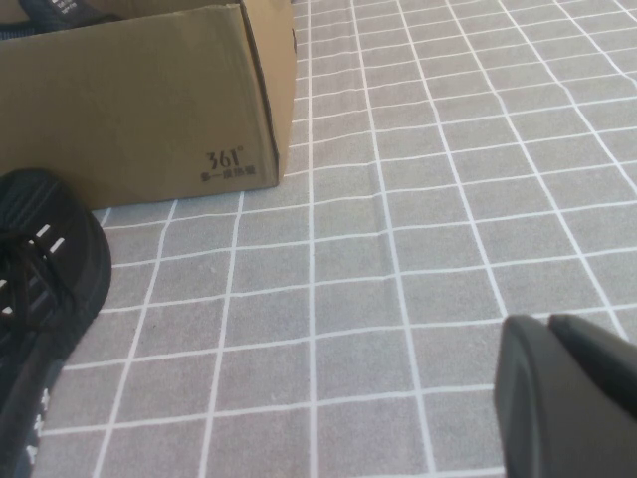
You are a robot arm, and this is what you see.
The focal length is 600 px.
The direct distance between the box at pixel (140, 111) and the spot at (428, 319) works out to 22 centimetres.
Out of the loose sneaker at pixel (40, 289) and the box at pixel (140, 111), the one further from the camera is the box.
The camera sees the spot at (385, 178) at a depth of 40 centimetres.
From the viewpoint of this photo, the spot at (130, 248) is 39 centimetres away.
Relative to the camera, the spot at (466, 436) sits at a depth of 25 centimetres.
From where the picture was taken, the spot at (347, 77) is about 53 centimetres away.
